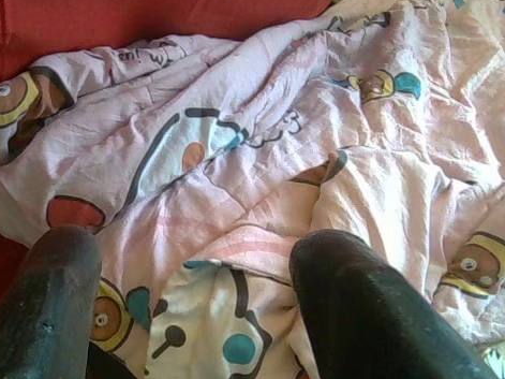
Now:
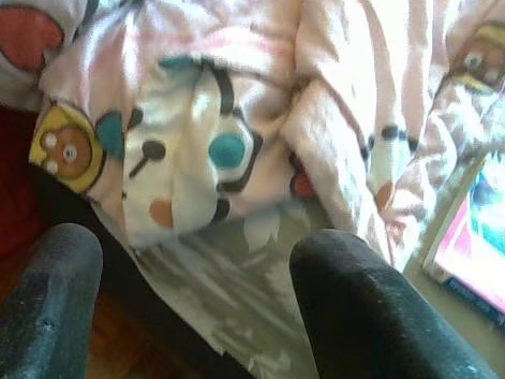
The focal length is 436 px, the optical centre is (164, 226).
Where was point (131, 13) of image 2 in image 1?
[164, 194]
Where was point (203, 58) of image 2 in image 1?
[222, 263]
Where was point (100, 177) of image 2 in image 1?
[126, 340]
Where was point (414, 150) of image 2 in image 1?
hidden
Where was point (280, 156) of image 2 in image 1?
[287, 353]
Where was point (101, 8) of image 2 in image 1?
[138, 197]
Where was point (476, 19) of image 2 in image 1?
[471, 225]
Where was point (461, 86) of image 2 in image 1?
[457, 291]
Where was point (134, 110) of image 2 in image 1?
[160, 299]
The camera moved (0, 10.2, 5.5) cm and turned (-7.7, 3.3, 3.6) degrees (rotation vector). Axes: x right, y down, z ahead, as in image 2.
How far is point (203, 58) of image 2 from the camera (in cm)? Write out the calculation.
Match in image 1: (222, 263)
Lens distortion: small
With the camera's turn undone = (222, 263) rotated by (7.7, -3.3, -3.6) degrees = (197, 201)
Parallax in y = 201 - 58 = 143 px
Pixels from centre = 201 - 226 = -25 px
Depth = (focal length · move down - pixels from centre · move ahead) / parallax = (436 · 10.2 - (-25) · 5.5) / 143 = (4447.2 - (-137.5)) / 143 = 4584.7 / 143 = 32.1 cm
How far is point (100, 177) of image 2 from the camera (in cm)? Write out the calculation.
Match in image 1: (126, 340)
Lens distortion: small
With the camera's turn undone = (126, 340) rotated by (7.7, -3.3, -3.6) degrees = (107, 283)
Parallax in y = 283 - 177 = 106 px
Pixels from centre = 283 - 226 = 57 px
Depth = (focal length · move down - pixels from centre · move ahead) / parallax = (436 · 10.2 - 57 · 5.5) / 106 = (4447.2 - 313.5) / 106 = 4133.7 / 106 = 39.0 cm
